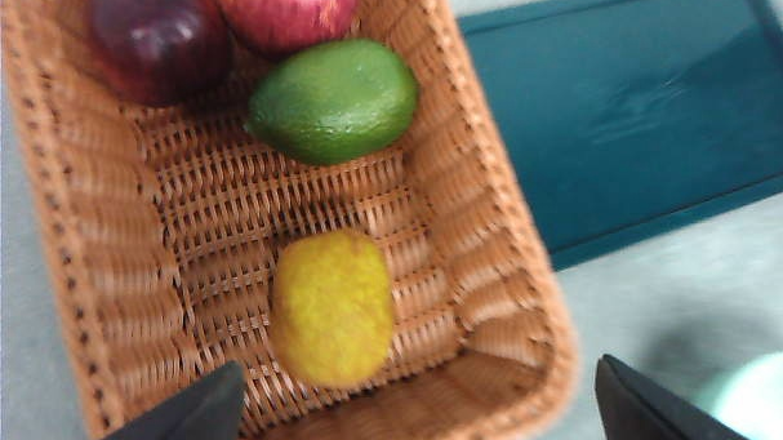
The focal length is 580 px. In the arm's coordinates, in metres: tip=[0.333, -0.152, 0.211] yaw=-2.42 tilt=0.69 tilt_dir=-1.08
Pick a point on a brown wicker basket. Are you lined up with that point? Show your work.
Brown wicker basket: at (497, 247)
Going straight down, the gripper lands at: (362, 401)
Gap right in the picture ≈ 0.059 m
Gap up in the picture ≈ 0.070 m
Picture right, in the arm's axes = (cos(yaw), sin(yaw)) = (cos(-2.42), sin(-2.42)) = (-0.751, -0.661)
Picture up, in the arm's axes = (-sin(yaw), cos(yaw)) = (0.661, -0.751)
Move = gap right × picture right + gap up × picture up = 0.059 × (-0.751, -0.661) + 0.070 × (0.661, -0.751) = (0.002, -0.092) m
Target = tip + move = (0.333, -0.152) + (0.002, -0.092) = (0.335, -0.244) m
Length of the move = √(0.002² + (-0.092)²) = 0.092 m
Lined up (within 0.02 m)? 0.092 ≥ 0.02, so no
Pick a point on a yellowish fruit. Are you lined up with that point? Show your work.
Yellowish fruit: at (333, 310)
Going straight down, the gripper lands at: (362, 401)
Gap right in the picture ≈ -0.016 m
Gap up in the picture ≈ 0.036 m
Picture right, in the arm's axes = (cos(yaw), sin(yaw)) = (cos(-2.42), sin(-2.42)) = (-0.751, -0.661)
Picture up, in the arm's axes = (-sin(yaw), cos(yaw)) = (0.661, -0.751)
Move = gap right × picture right + gap up × picture up = -0.016 × (-0.751, -0.661) + 0.036 × (0.661, -0.751) = (0.036, -0.016) m
Target = tip + move = (0.333, -0.152) + (0.036, -0.016) = (0.369, -0.168) m
Length of the move = √(0.036² + (-0.016)²) = 0.039 m
Lined up (within 0.02 m)? 0.039 ≥ 0.02, so no
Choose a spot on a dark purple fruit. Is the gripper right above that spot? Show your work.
Dark purple fruit: at (154, 32)
Going straight down, the gripper lands at: (362, 401)
Gap right in the picture ≈ -0.097 m
Gap up in the picture ≈ 0.149 m
Picture right, in the arm's axes = (cos(yaw), sin(yaw)) = (cos(-2.42), sin(-2.42)) = (-0.751, -0.661)
Picture up, in the arm's axes = (-sin(yaw), cos(yaw)) = (0.661, -0.751)
Move = gap right × picture right + gap up × picture up = -0.097 × (-0.751, -0.661) + 0.149 × (0.661, -0.751) = (0.171, -0.048) m
Target = tip + move = (0.333, -0.152) + (0.171, -0.048) = (0.504, -0.200) m
Length of the move = √(0.171² + (-0.048)²) = 0.178 m
Lined up (within 0.02 m)? 0.178 ≥ 0.02, so no
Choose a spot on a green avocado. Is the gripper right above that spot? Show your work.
Green avocado: at (336, 101)
Going straight down, the gripper lands at: (362, 401)
Gap right in the picture ≈ -0.020 m
Gap up in the picture ≈ 0.131 m
Picture right, in the arm's axes = (cos(yaw), sin(yaw)) = (cos(-2.42), sin(-2.42)) = (-0.751, -0.661)
Picture up, in the arm's axes = (-sin(yaw), cos(yaw)) = (0.661, -0.751)
Move = gap right × picture right + gap up × picture up = -0.020 × (-0.751, -0.661) + 0.131 × (0.661, -0.751) = (0.102, -0.085) m
Target = tip + move = (0.333, -0.152) + (0.102, -0.085) = (0.435, -0.237) m
Length of the move = √(0.102² + (-0.085)²) = 0.133 m
Lined up (within 0.02 m)? 0.133 ≥ 0.02, so no
